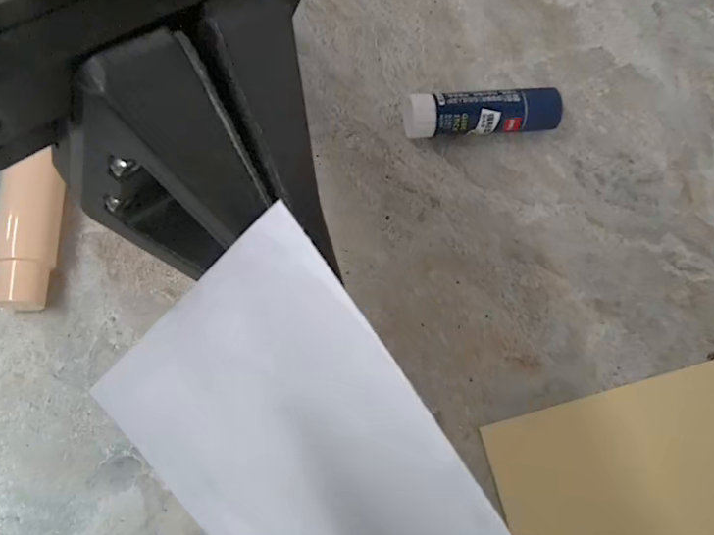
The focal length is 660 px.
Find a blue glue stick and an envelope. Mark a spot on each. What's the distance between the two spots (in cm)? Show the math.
Blue glue stick: at (466, 113), depth ~ 40.3 cm
Envelope: at (694, 484), depth ~ 36.7 cm
Offset across the image ~ 23.2 cm
Depth offset = 40.3 - 36.7 = 3.6 cm
Straight-line distance = sqrt(offset across the image**2 + depth offset**2) = sqrt(23.2**2 + 3.6**2) = 23.5 cm
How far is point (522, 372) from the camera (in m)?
0.376
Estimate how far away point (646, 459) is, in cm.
36.9
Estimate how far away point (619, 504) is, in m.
0.359
